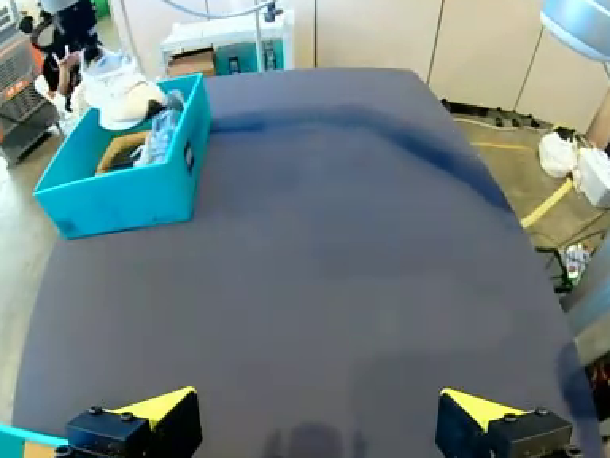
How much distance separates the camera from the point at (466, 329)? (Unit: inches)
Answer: About 17.5 in.
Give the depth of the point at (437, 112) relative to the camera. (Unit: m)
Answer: Its depth is about 0.856 m.
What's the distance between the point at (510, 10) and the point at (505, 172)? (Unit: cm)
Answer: Estimated: 118.7 cm.
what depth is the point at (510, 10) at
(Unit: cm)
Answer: Approximately 161.2 cm.
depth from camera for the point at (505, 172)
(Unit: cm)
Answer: The point at (505, 172) sits about 190.8 cm away.
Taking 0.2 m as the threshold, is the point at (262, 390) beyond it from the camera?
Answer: Yes.
